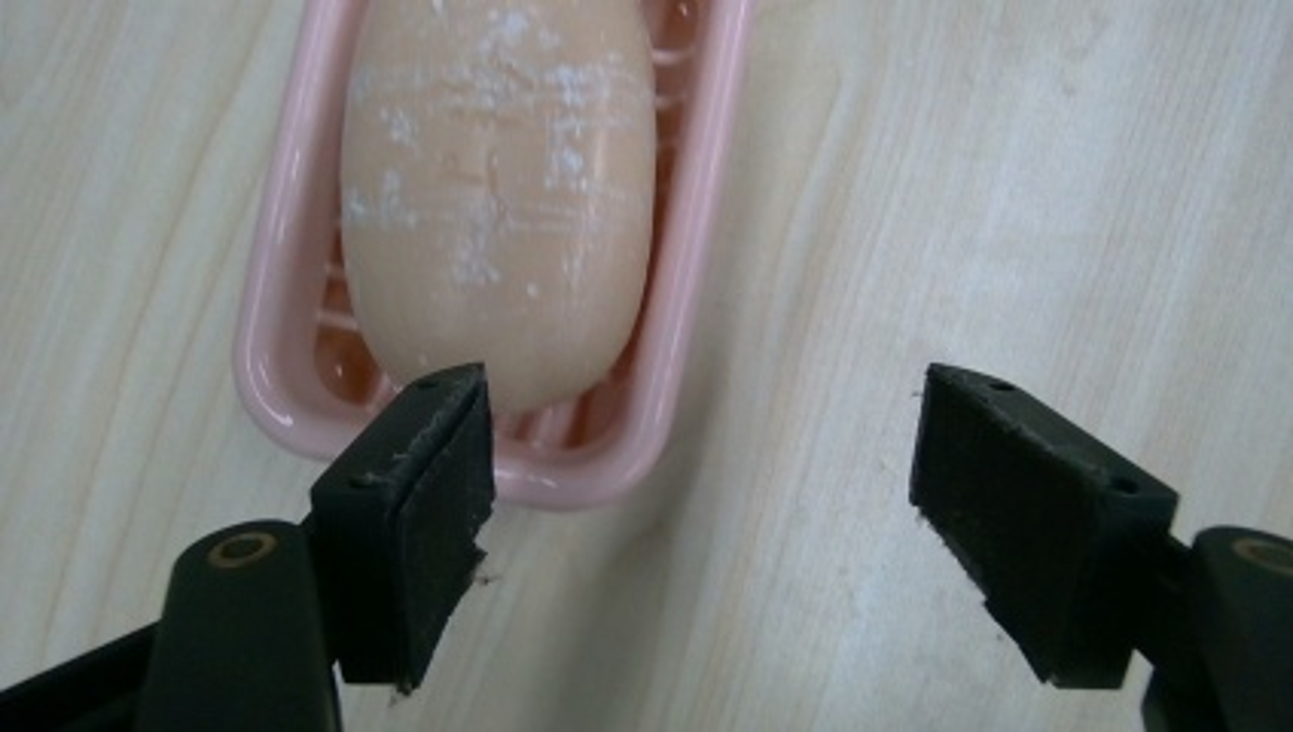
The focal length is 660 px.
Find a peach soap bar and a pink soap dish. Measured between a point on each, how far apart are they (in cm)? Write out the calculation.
Peach soap bar: pixel (501, 93), depth ≈ 11.2 cm
Pink soap dish: pixel (577, 449), depth ≈ 12.5 cm
Difference in the image plane ≈ 6.3 cm
Depth difference = 12.5 - 11.2 = 1.3 cm
Distance = sqrt(difference in the image plane^2 + depth difference^2) = sqrt(6.3^2 + 1.3^2) = 6.4 cm
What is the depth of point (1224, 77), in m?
0.15
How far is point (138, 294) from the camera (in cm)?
15.9
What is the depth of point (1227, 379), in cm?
15.1
